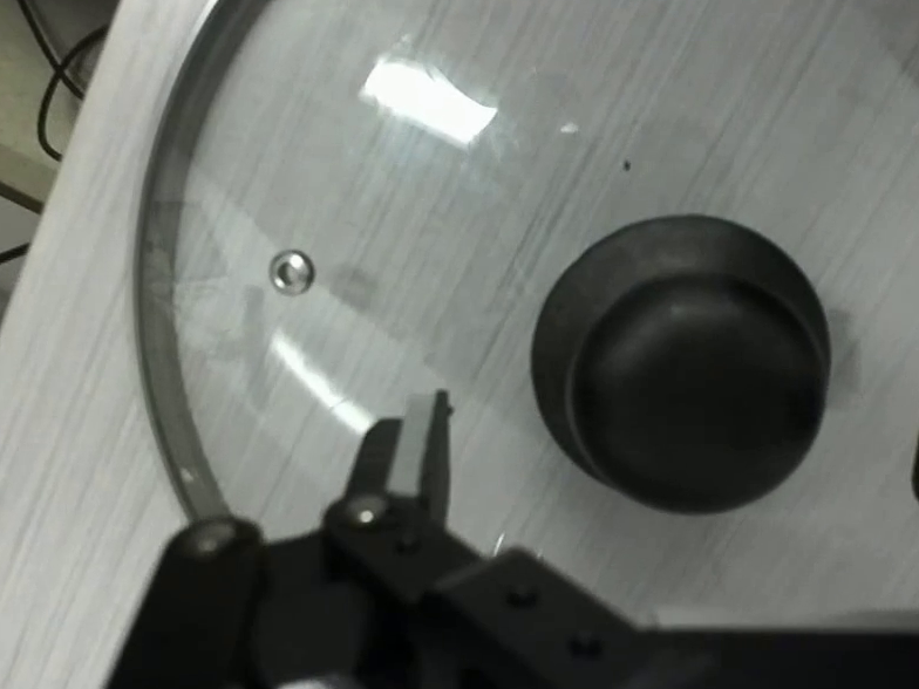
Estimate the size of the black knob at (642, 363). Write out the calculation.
Physical span ≈ 5.6 cm
Opposite edges: (532, 363), (829, 363)
Apparent span = 829 − 532 = 297 px
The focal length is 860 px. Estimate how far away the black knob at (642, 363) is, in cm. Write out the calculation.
Distance from the camera = focal length × physical span ÷ apparent span = 860 × 5.6 ÷ 297 = 16.2 cm
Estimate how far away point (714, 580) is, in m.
0.22
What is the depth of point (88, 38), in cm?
105.0
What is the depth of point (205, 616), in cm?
9.4
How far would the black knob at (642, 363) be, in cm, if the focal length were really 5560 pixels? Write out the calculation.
Distance from the camera = focal length × physical span ÷ apparent span = 5560 × 5.6 ÷ 297 = 104.8 cm
